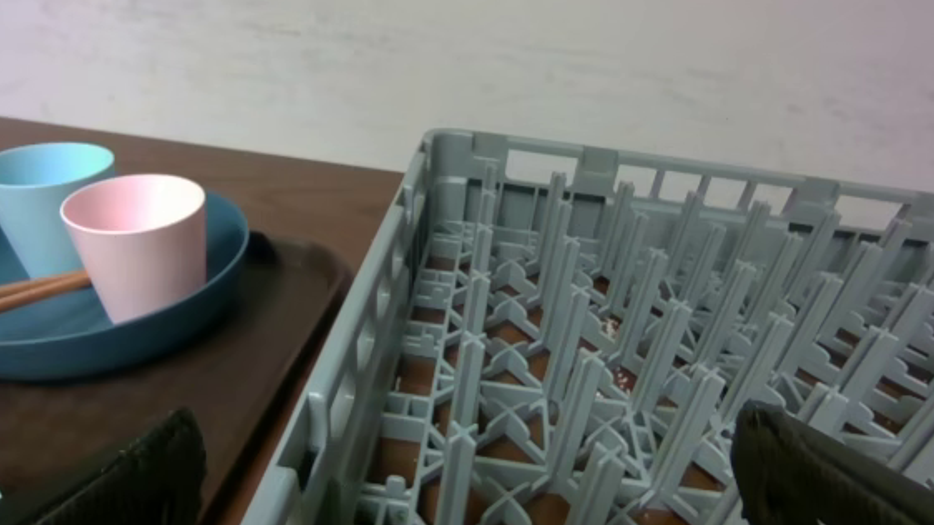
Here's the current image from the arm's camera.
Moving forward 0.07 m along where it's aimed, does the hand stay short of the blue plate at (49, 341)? Yep.
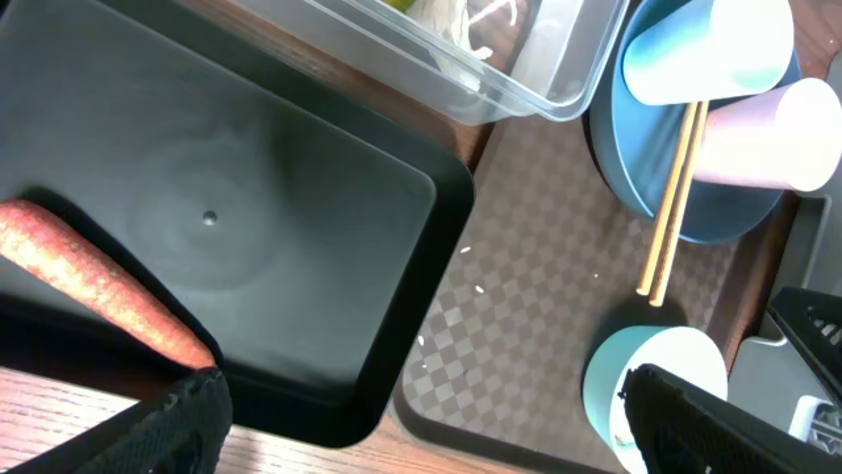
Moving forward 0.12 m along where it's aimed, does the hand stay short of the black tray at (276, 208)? Yep.
